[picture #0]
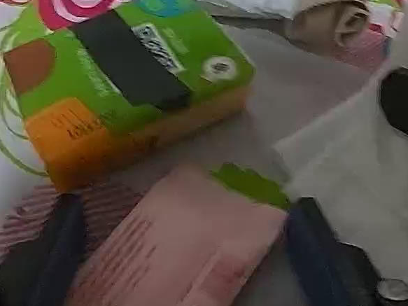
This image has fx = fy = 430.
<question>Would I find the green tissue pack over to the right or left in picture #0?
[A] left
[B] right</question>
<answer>[A] left</answer>
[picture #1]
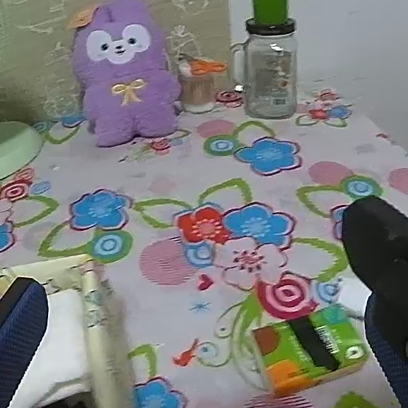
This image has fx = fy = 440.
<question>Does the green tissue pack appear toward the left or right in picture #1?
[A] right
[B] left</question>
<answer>[A] right</answer>
